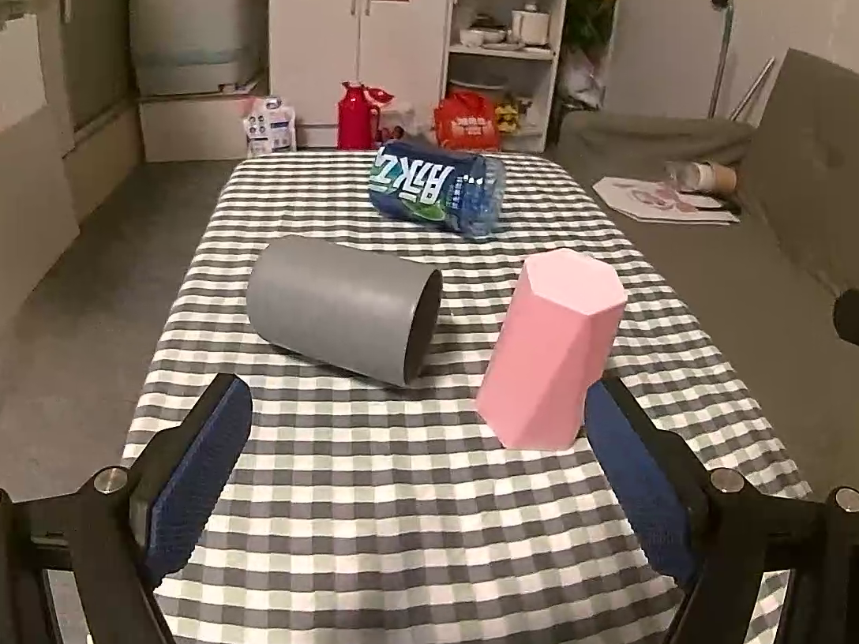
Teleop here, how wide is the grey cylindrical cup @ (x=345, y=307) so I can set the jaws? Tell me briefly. Maybe 66 millimetres.
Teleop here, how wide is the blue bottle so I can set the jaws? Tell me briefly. Maybe 66 millimetres.
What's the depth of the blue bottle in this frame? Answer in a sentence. The camera is 407 millimetres from the blue bottle.
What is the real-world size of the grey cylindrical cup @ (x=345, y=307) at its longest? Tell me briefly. around 118 millimetres
